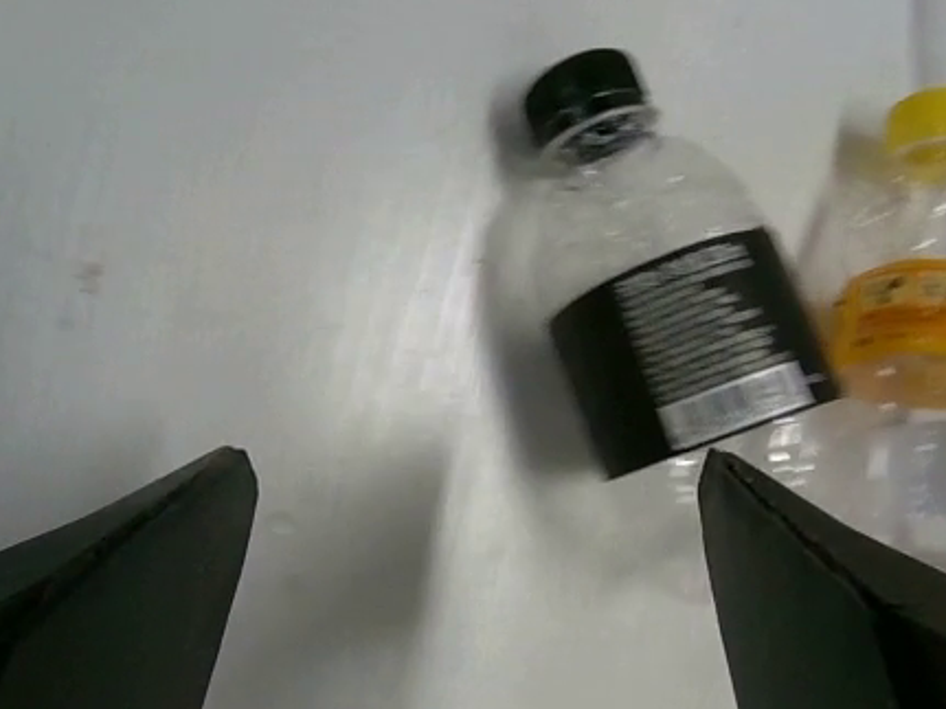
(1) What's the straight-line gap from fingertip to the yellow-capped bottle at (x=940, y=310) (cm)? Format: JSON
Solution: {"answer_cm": 14.4}
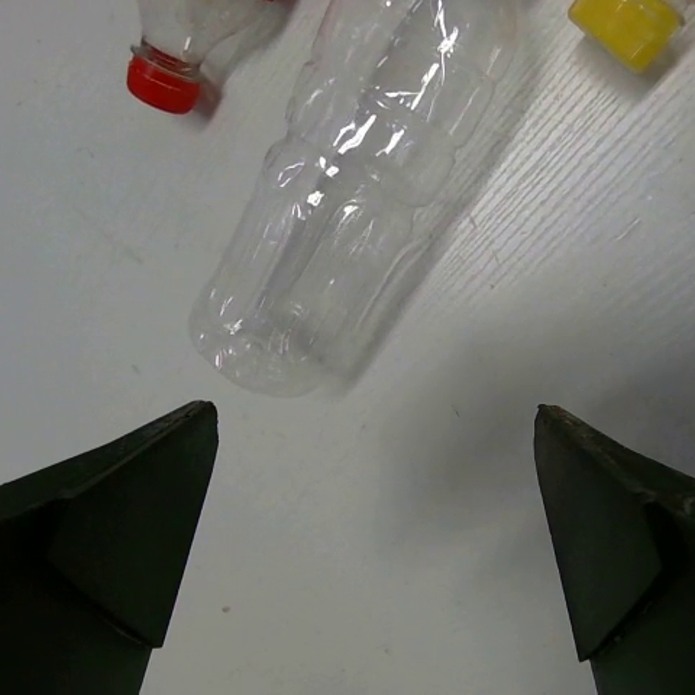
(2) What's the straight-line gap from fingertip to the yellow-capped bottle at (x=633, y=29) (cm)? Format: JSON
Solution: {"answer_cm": 14.3}
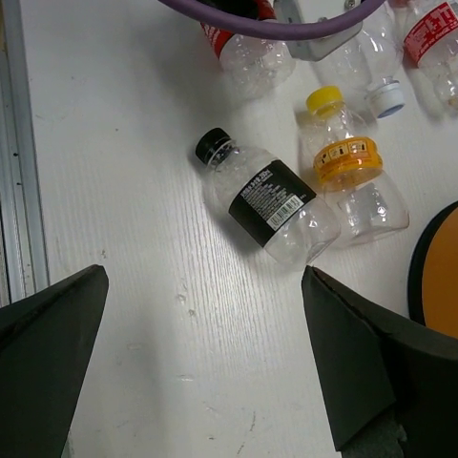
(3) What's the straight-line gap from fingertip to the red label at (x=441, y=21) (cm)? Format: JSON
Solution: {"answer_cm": 38.8}
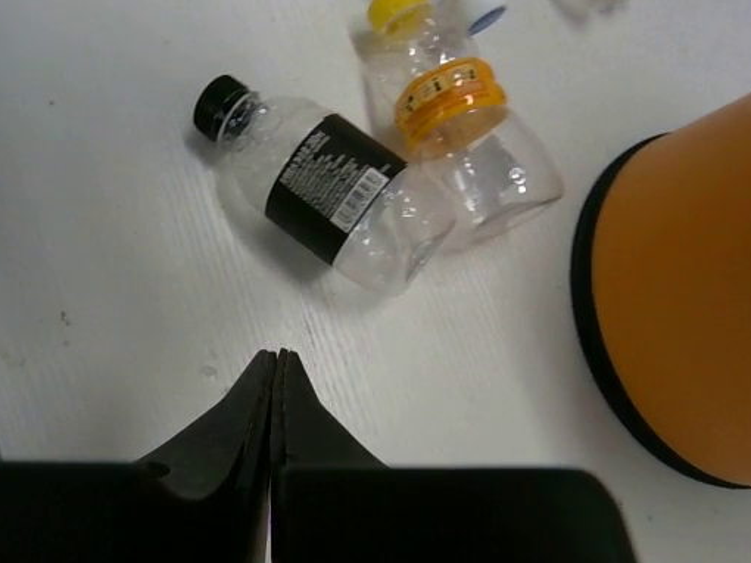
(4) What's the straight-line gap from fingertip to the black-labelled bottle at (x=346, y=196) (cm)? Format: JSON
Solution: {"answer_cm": 12.2}
